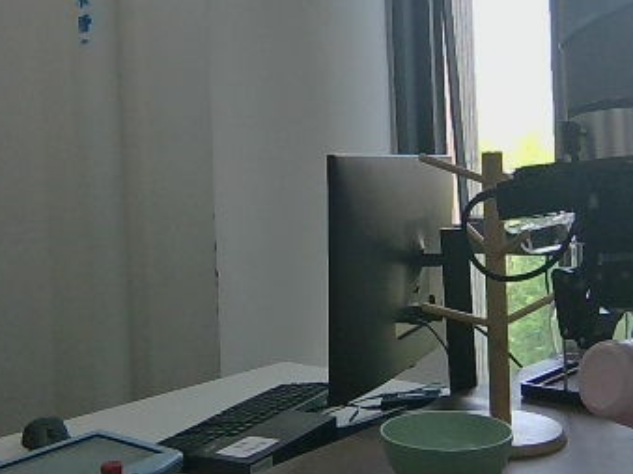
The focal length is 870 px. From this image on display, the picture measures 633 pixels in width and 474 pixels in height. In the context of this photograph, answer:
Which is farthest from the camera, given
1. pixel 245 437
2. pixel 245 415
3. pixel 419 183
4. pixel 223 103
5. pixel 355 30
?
pixel 355 30

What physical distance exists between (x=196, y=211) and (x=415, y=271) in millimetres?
1387

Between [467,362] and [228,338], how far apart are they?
1421 mm

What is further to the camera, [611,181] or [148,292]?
[148,292]

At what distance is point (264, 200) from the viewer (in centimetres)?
274.8

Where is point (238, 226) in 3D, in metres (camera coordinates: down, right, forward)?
(-0.032, -0.240, 2.656)

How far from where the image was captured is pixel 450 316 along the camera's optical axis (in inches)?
40.49

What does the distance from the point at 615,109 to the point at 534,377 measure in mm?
690

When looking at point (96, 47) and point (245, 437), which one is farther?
point (96, 47)

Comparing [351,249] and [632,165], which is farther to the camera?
[351,249]

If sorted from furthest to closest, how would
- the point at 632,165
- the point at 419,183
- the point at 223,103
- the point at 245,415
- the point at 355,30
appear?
the point at 355,30 > the point at 223,103 > the point at 245,415 > the point at 419,183 > the point at 632,165

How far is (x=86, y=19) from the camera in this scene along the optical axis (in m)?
2.712

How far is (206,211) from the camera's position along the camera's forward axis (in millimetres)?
2589

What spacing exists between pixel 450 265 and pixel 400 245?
8.4 centimetres

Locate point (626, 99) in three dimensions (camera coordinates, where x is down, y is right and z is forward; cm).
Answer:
(-10.1, 22.7, 63.7)

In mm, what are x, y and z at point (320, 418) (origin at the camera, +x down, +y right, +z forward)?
(265, 5, 1283)

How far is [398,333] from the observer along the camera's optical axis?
4.151ft

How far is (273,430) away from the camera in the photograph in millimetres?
1241

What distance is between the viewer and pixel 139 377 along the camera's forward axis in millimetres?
2791

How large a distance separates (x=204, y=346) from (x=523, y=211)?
6.790 ft

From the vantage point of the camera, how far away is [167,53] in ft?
8.680

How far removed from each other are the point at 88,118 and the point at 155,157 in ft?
0.859

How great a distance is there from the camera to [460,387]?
1.296 meters
